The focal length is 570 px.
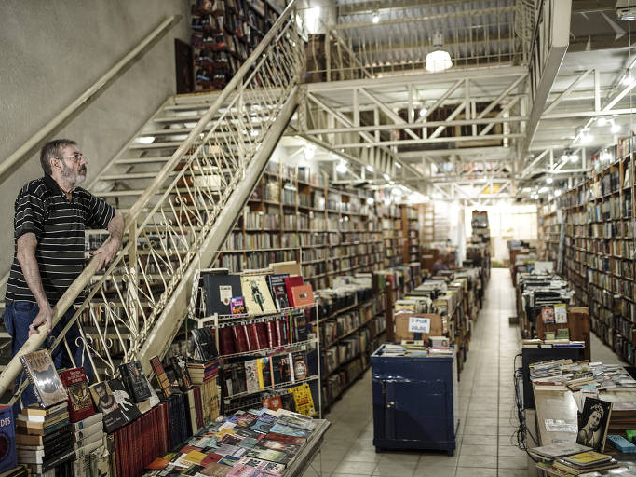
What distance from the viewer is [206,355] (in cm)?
373

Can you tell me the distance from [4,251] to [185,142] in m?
1.74

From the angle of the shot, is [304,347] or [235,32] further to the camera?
[235,32]

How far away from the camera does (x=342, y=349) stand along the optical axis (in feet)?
24.3

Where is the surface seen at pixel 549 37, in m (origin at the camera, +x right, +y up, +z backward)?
(1.60, 1.38, -3.95)

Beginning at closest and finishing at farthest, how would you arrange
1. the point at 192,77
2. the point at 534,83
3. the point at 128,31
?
the point at 534,83, the point at 128,31, the point at 192,77

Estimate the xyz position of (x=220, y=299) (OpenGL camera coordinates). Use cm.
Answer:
(-70, -44, -411)

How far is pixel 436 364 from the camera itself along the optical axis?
5.16 metres

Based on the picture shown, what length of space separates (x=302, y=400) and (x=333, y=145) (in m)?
4.60

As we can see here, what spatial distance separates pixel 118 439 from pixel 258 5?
8.93 meters

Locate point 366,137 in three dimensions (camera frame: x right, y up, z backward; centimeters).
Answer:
(67, 139, -789)

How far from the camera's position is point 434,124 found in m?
6.39

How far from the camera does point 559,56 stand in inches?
156

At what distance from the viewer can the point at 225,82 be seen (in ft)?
27.2

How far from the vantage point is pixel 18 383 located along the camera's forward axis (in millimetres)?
3091

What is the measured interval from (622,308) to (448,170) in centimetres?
1097

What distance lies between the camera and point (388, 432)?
208 inches

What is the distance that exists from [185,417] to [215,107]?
8.89ft

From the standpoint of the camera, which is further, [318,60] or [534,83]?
[318,60]

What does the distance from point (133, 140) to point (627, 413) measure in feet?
18.0

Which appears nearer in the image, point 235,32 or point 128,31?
point 128,31

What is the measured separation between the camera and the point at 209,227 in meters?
4.75

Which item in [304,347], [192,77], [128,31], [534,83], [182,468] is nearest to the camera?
[182,468]
